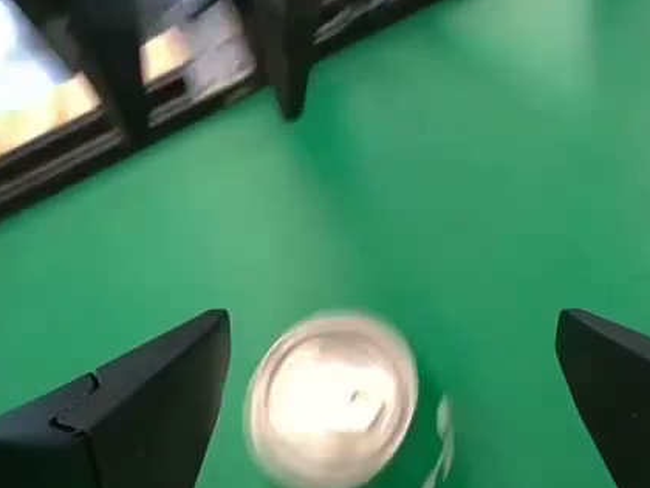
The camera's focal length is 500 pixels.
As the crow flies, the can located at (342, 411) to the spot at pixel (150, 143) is 387mm.
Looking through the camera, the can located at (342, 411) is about 141mm away.
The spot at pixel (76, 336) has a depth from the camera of 350mm.
